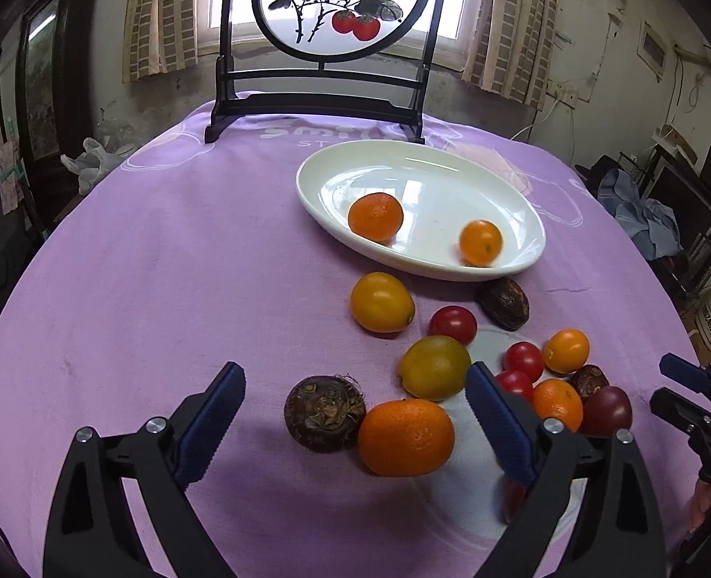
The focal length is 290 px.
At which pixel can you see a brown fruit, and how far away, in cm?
[324, 413], 12.8 cm

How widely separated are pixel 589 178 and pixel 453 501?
134.4 centimetres

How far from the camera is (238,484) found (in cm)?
11.3

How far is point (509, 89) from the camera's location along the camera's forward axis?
2.274 ft

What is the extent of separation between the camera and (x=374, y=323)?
17.2 cm

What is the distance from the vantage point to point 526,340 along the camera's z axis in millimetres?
197

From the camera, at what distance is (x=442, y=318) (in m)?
0.174

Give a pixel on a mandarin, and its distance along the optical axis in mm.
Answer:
(376, 216), 213 mm

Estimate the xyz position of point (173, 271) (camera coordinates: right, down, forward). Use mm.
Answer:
(-143, -13, 194)

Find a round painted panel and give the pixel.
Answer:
[327, 27]

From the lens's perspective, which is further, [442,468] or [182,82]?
[182,82]

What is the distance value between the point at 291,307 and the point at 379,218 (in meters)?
0.093

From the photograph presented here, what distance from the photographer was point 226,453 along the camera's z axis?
0.122 metres

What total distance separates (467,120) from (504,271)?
107.9cm

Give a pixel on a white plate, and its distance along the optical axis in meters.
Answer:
[419,148], 0.348 meters

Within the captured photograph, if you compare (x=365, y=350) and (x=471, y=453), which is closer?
(x=471, y=453)

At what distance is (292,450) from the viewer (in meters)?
0.131

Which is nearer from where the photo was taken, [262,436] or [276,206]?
[262,436]

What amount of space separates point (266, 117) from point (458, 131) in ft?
1.253

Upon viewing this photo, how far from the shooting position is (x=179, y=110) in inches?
34.07

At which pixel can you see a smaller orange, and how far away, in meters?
[480,241], 0.215 meters

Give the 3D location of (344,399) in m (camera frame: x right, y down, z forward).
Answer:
(-0.005, 0.054, 0.136)
